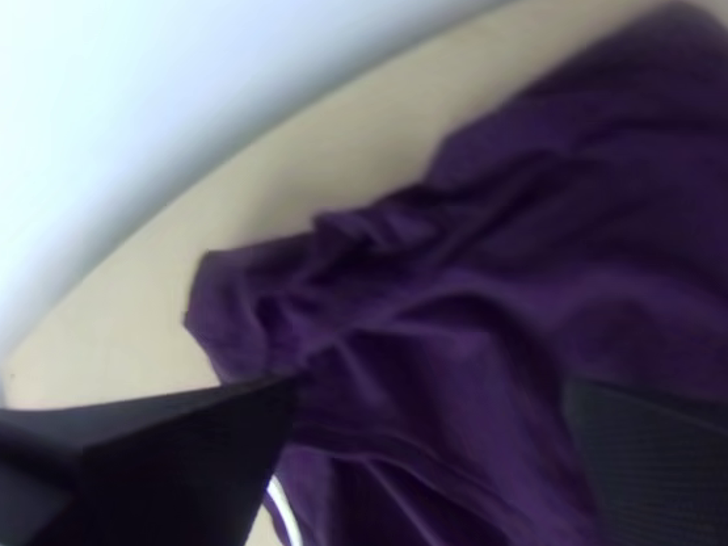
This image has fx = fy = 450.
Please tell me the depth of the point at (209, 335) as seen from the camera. It's roughly 28.3 centimeters from the lens.
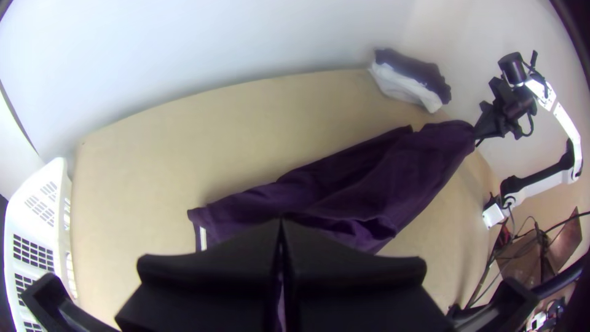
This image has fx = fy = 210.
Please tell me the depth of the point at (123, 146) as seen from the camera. It's roughly 37.5 centimeters from the lens.
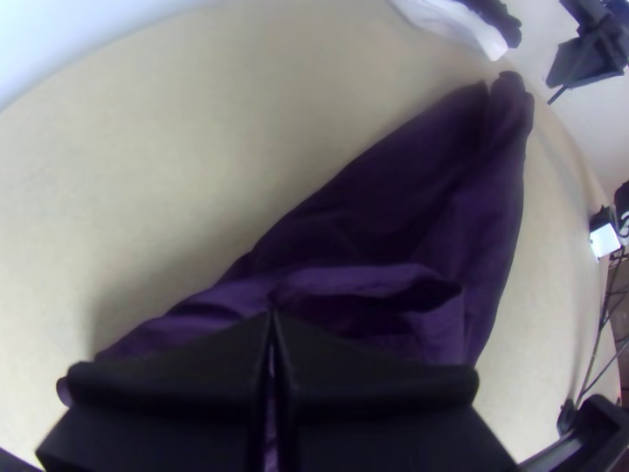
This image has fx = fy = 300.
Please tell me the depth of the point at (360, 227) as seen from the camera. It's roughly 19.8 centimeters from the lens.
